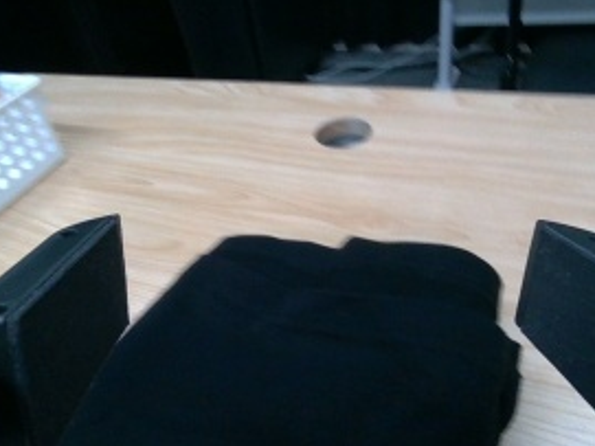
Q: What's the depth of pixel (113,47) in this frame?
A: 1.55 meters
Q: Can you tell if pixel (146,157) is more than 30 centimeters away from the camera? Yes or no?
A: yes
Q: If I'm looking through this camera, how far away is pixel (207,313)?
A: 0.26 meters
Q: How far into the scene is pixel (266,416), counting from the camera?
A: 0.20 meters
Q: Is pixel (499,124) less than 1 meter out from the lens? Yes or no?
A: yes
